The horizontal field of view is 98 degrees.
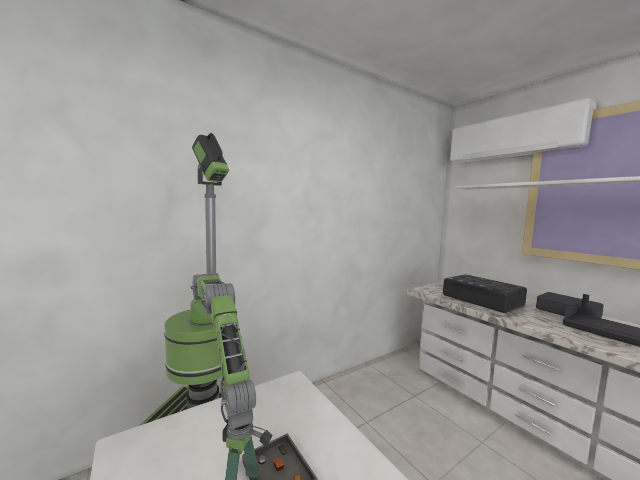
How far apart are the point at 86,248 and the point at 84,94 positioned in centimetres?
88.1

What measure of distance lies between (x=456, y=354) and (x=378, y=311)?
0.875 m

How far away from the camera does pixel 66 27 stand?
1501 millimetres

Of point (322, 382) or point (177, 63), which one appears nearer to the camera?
point (177, 63)

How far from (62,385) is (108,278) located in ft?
2.211

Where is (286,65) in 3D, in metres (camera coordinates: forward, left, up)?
(2.214, 0.268, 1.394)

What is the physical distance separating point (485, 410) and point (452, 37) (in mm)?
3048

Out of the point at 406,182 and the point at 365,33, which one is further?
the point at 406,182

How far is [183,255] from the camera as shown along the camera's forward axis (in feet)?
6.396

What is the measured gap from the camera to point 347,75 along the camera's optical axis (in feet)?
8.362

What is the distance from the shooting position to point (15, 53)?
1.410 metres

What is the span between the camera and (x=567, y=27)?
192.3 cm

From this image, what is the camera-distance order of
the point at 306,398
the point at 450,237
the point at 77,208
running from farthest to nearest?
the point at 450,237 → the point at 77,208 → the point at 306,398

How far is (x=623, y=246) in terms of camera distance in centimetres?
221.8

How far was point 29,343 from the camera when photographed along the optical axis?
1.559 m

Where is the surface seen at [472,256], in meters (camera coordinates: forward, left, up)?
(3.322, -1.829, -0.198)

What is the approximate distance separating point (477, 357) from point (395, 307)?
1045mm

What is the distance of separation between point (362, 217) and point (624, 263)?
84.32 inches

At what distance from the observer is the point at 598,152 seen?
91.18 inches

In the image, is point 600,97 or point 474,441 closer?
point 474,441

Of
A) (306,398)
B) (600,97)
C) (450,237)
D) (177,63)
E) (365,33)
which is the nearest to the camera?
(306,398)

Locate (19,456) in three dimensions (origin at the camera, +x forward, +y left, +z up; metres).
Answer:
(1.588, 1.722, -1.241)

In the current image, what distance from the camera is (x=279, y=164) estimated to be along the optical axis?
7.462ft
